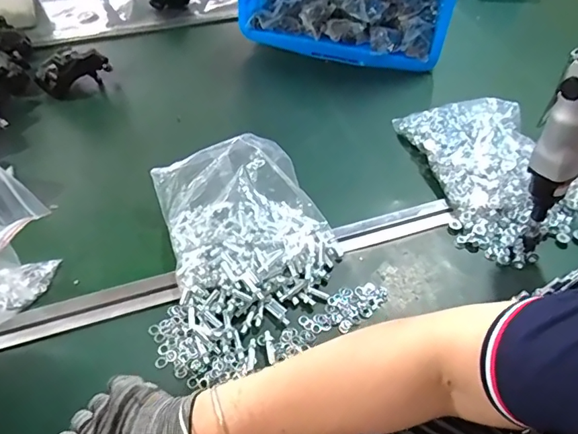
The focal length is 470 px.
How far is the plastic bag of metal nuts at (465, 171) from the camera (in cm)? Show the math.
Opposite edges: (498, 99), (499, 265)
Physical size ≈ 23.7 cm
Size in the image = √((499 − 498)² + (265 − 99)²) = 166 px
Depth = focal length × physical size / size in the image = 470 × 23.7 / 166 = 67.1 cm
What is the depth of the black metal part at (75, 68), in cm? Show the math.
Opposite edges: (35, 82), (108, 58)
Physical size ≈ 12.9 cm
Size in the image = √((108 − 35)² + (82 − 58)²) = 77 px
Depth = focal length × physical size / size in the image = 470 × 12.9 / 77 = 78.7 cm
